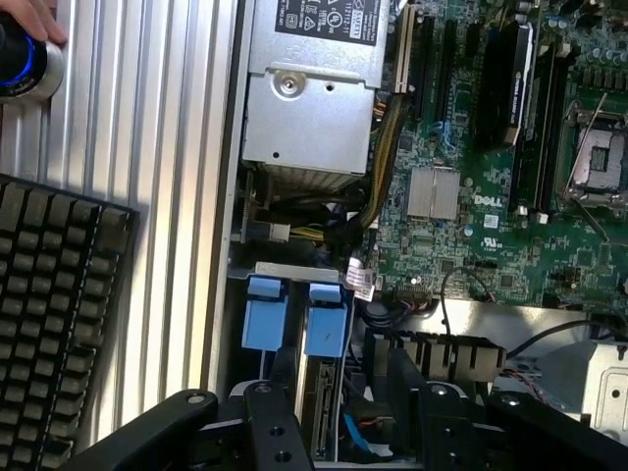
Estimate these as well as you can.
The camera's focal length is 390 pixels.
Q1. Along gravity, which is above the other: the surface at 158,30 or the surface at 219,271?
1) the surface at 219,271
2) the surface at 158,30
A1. 1

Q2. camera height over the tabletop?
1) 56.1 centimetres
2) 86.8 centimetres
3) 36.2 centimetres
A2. 3

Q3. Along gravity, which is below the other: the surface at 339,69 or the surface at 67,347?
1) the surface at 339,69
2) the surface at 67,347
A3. 2

